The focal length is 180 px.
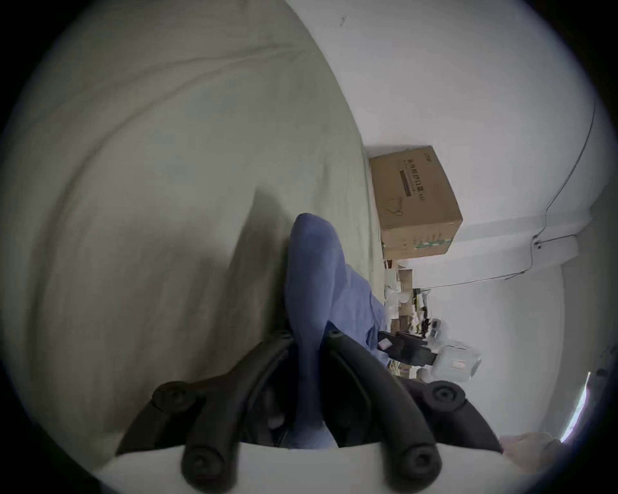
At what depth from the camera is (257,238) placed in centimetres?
11.1

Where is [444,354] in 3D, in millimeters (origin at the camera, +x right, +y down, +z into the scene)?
(236, 186, 224)

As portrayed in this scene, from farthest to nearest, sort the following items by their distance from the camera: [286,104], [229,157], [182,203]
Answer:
[286,104], [229,157], [182,203]

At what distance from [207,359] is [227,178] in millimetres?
95

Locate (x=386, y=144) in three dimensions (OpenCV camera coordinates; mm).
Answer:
(521, -699, 1041)

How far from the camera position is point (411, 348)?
0.853 feet

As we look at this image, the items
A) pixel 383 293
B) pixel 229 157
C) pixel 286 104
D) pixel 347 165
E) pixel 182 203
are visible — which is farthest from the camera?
pixel 383 293

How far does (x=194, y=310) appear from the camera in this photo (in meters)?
0.068

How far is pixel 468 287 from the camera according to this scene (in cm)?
238.2

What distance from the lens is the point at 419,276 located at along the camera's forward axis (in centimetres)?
254.9

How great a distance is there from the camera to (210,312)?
0.247 ft

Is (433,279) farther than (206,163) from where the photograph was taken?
Yes

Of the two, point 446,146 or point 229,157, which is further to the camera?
point 446,146

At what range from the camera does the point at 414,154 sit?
1.015 meters

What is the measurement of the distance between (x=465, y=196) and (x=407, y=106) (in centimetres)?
111.4

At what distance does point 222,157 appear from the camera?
0.087 metres

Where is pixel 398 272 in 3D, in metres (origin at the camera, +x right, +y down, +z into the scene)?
(0.967, 0.271, 1.822)

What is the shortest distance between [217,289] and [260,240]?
0.044 m

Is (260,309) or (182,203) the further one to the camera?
(260,309)

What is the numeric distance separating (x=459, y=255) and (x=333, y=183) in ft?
10.094

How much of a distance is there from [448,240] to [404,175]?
50.7cm

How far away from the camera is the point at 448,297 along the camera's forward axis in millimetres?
2507

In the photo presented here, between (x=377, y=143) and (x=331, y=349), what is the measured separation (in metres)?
1.301
